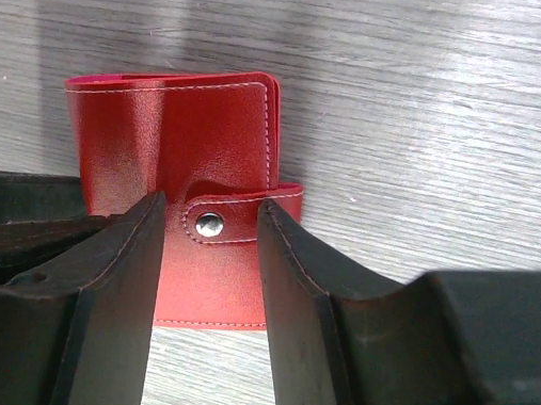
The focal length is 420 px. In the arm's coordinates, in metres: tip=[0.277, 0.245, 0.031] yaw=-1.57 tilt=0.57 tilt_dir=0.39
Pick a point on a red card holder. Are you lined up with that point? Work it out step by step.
Red card holder: pixel (195, 138)
Going straight down, the gripper lands at: (209, 206)
Offset right in the picture ≈ -0.005 m
Offset up in the picture ≈ 0.025 m
Picture right, in the arm's axes = (cos(yaw), sin(yaw)) = (cos(-1.57), sin(-1.57)) = (0.001, -1.000)
Picture up, in the arm's axes = (-sin(yaw), cos(yaw)) = (1.000, 0.001)
Move = offset right × picture right + offset up × picture up = -0.005 × (0.001, -1.000) + 0.025 × (1.000, 0.001) = (0.025, 0.005) m
Target = tip + move = (0.277, 0.245) + (0.025, 0.005) = (0.302, 0.250) m
Length of the move = √(0.025² + 0.005²) = 0.025 m
Lined up (within 0.02 m)? 0.025 ≥ 0.02, so no
